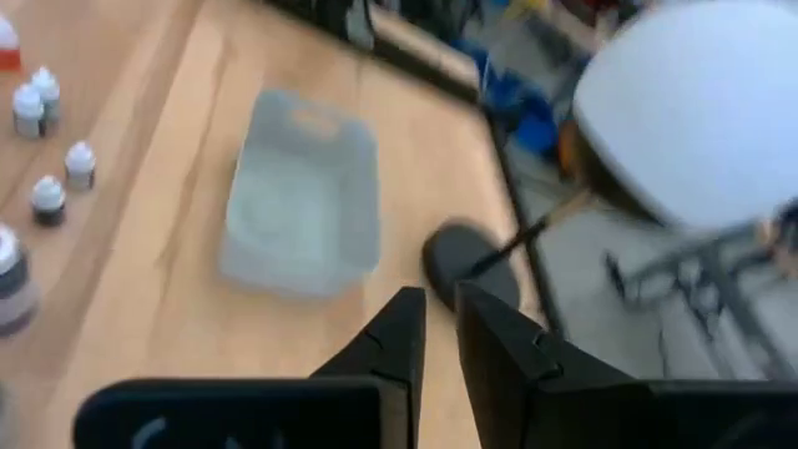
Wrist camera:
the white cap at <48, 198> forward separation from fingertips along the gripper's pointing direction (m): 0.18
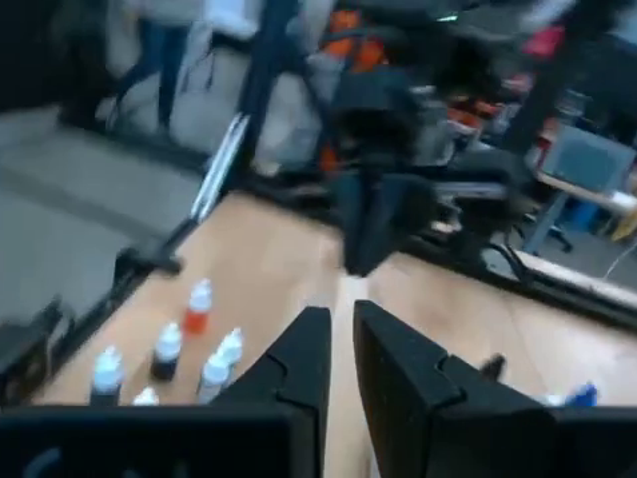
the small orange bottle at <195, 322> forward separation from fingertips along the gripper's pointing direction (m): 0.22
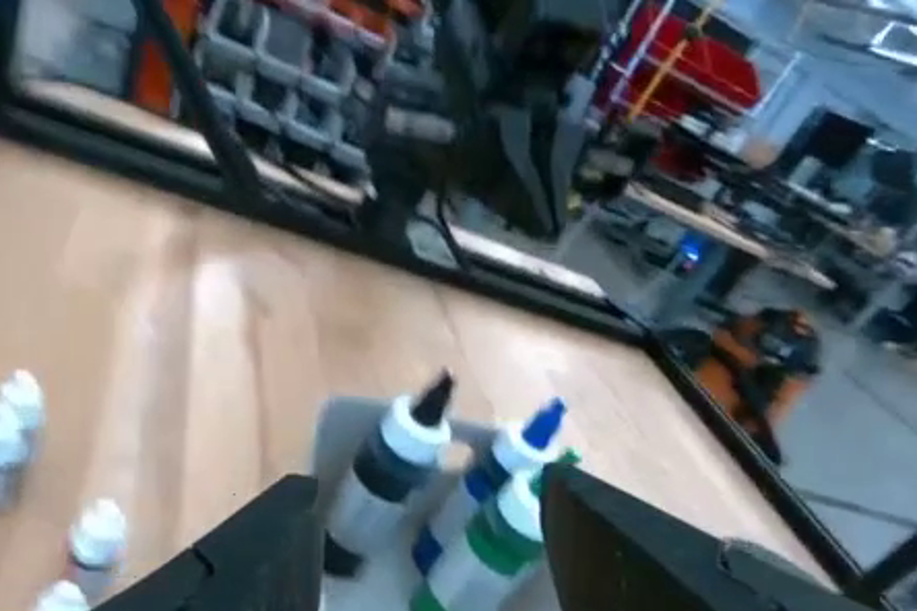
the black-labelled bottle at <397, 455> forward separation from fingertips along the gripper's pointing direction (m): 0.16
